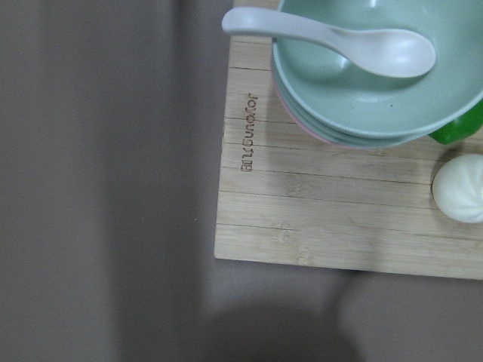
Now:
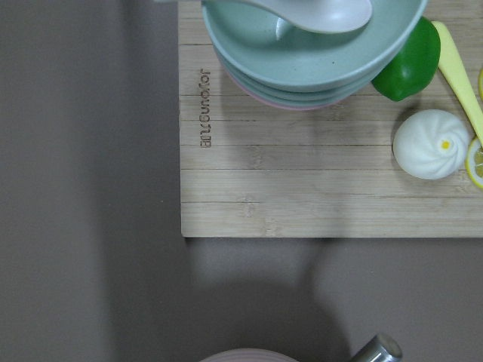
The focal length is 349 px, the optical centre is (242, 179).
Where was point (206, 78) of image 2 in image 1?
[253, 103]
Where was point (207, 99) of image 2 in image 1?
[252, 123]
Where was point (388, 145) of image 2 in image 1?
[427, 184]
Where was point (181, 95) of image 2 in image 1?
[226, 117]
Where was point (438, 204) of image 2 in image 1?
[470, 246]
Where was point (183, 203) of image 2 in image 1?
[218, 224]
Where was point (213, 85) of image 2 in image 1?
[259, 110]
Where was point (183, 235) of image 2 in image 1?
[215, 256]
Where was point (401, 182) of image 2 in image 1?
[436, 222]
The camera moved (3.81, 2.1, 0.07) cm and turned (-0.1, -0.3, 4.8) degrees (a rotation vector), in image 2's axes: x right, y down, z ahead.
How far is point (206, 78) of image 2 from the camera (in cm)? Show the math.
Same point in image 1: (253, 103)
Lens distortion: small
Without the rotation = (253, 103) rotated by (0.1, 0.3, -4.8) degrees = (248, 102)
Parallax in x = 248 − 206 = 42 px
Pixels from centre = 248 − 242 = 6 px
Depth = (focal length × move right − pixels from centre × move ahead) ÷ parallax = (349 × 3.81 − 6 × 0.07) ÷ 42 = (1329.69 − 0.42) ÷ 42 = 1329.27 ÷ 42 = 31.6 cm
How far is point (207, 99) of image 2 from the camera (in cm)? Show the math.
Same point in image 1: (252, 123)
Lens distortion: small
Without the rotation = (252, 123) rotated by (0.1, 0.3, -4.8) degrees = (249, 122)
Parallax in x = 249 − 207 = 42 px
Pixels from centre = 249 − 242 = 7 px
Depth = (focal length × move right − pixels from centre × move ahead) ÷ parallax = (349 × 3.81 − 7 × 0.07) ÷ 42 = (1329.69 − 0.49) ÷ 42 = 1329.2 ÷ 42 = 31.6 cm
